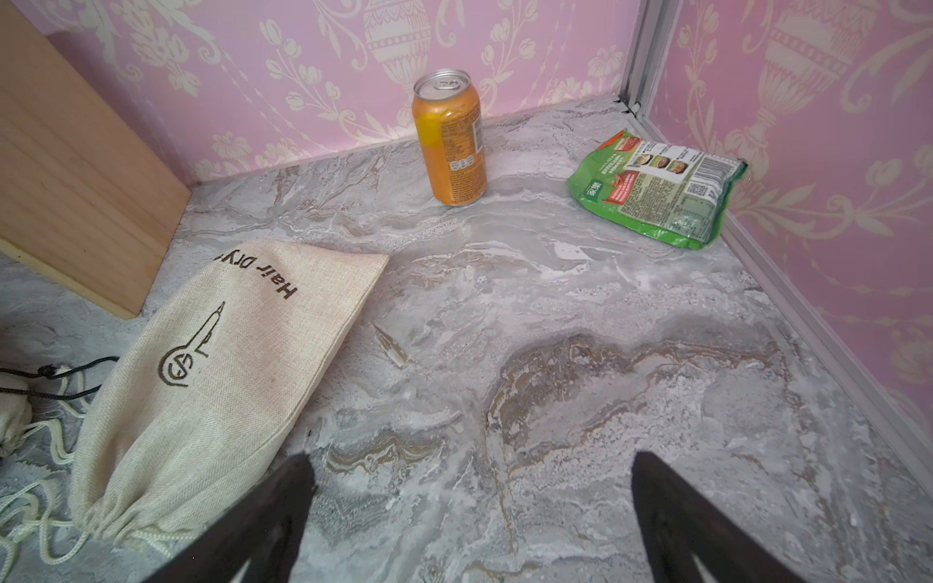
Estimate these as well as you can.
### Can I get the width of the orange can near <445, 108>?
6.0cm

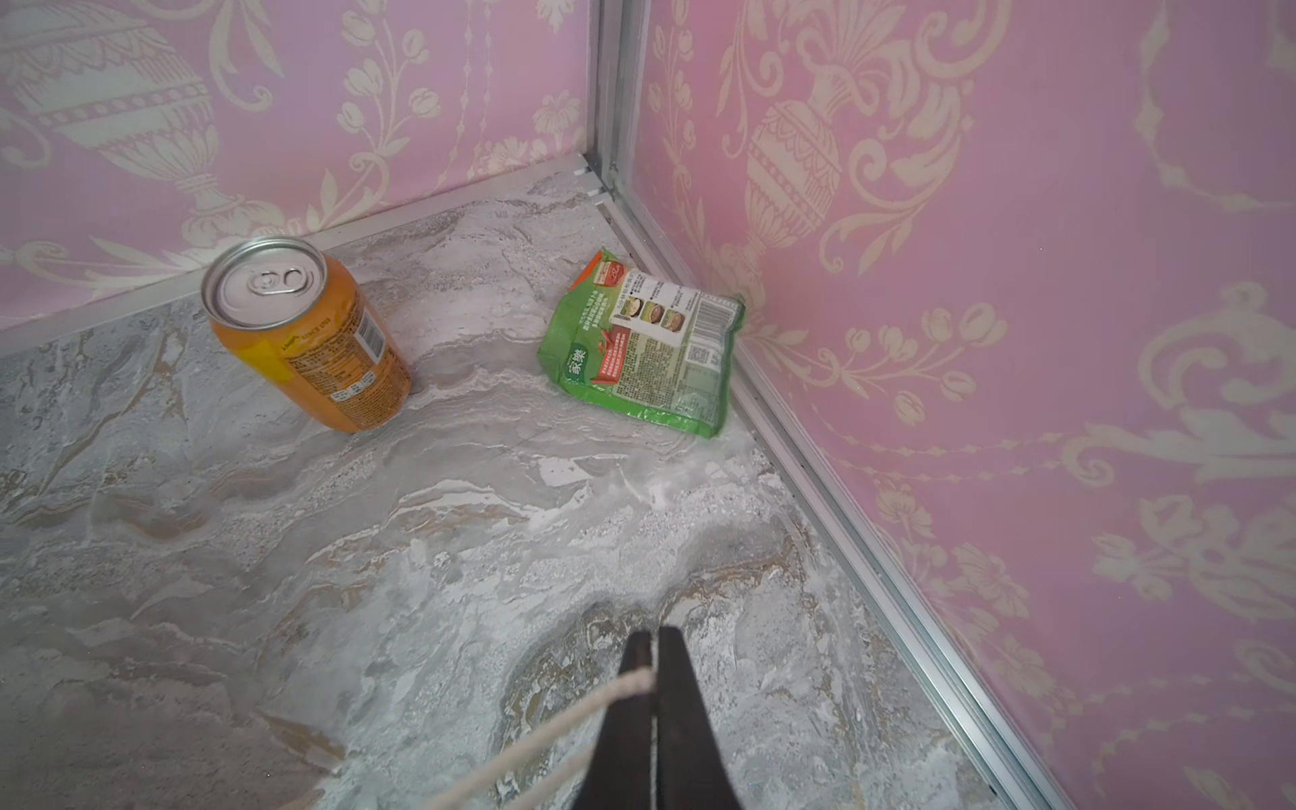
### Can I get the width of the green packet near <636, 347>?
14.3cm

